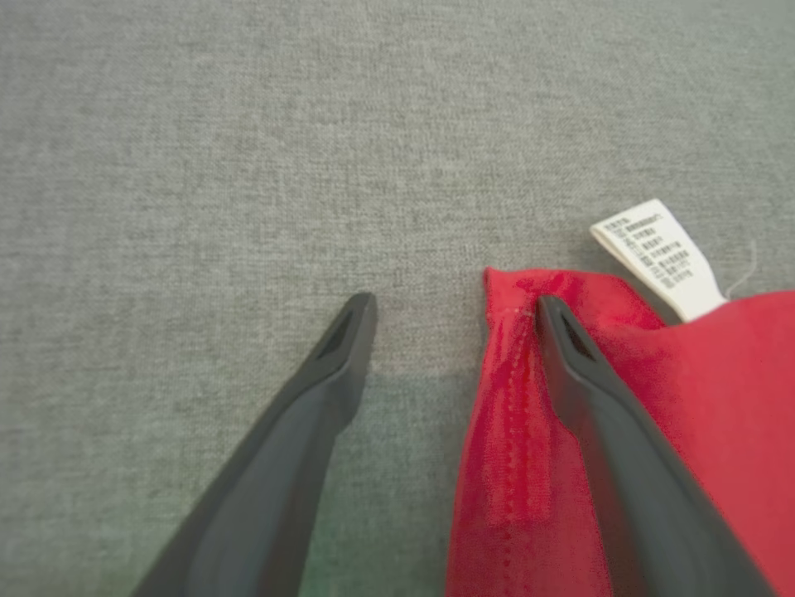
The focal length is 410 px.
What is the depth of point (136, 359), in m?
0.084
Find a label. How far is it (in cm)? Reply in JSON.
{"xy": [644, 237], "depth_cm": 10.5}
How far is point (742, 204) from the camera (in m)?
0.125
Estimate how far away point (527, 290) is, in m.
0.102
